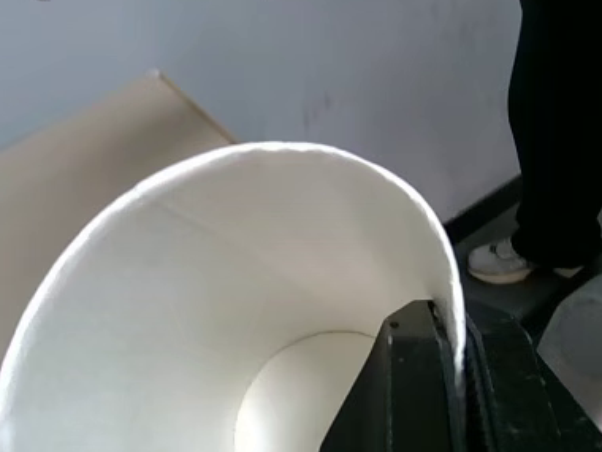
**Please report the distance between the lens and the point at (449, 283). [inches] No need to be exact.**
3 inches

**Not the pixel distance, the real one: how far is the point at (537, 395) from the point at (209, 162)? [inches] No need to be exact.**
2 inches

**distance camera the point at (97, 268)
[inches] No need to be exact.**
4 inches

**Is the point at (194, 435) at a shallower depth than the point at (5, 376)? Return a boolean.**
false

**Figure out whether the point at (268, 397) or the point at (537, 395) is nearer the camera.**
the point at (537, 395)

